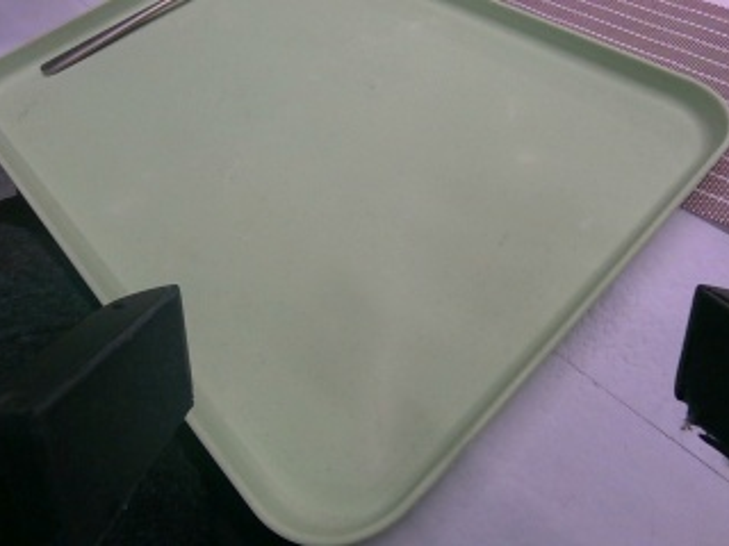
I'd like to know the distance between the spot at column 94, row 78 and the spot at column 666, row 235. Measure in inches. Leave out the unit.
13.5
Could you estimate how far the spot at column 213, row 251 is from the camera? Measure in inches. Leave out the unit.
9.2
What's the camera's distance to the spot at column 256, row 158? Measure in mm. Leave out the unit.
263
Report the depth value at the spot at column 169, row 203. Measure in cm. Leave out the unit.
25.4
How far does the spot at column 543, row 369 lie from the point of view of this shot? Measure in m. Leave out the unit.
0.182
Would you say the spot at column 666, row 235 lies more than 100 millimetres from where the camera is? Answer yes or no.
Yes
